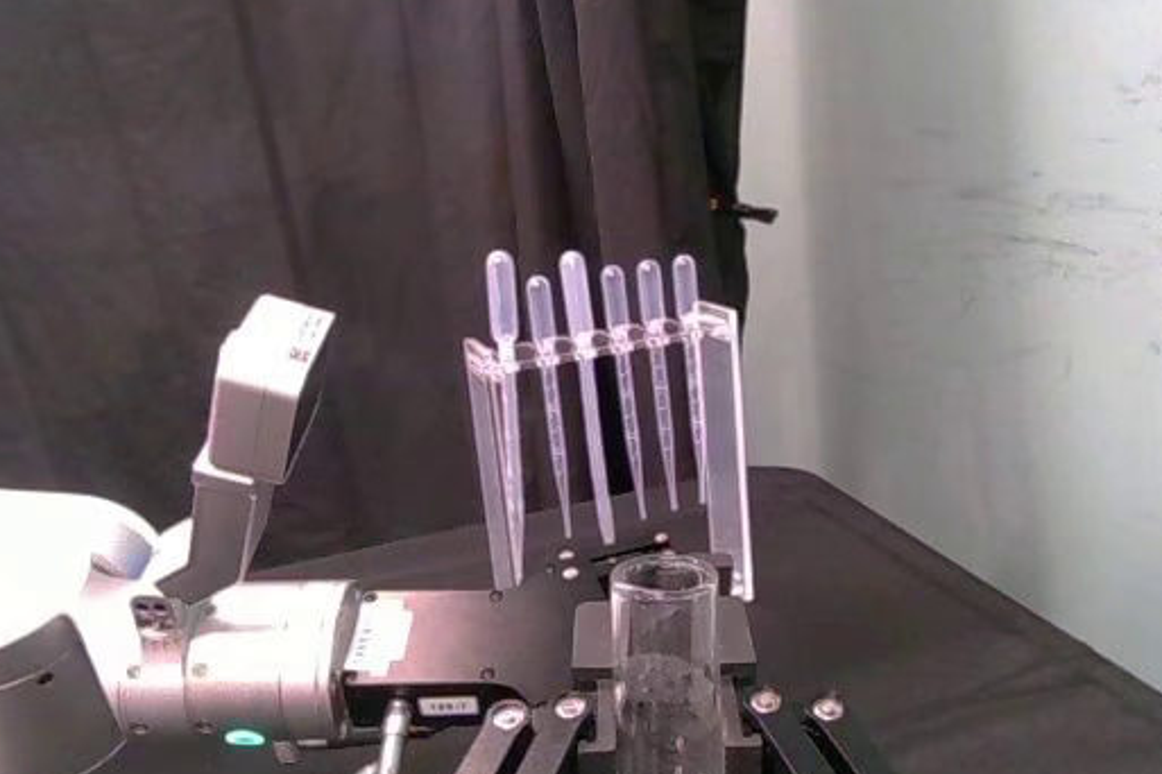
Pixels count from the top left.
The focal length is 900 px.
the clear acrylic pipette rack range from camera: 522 mm.
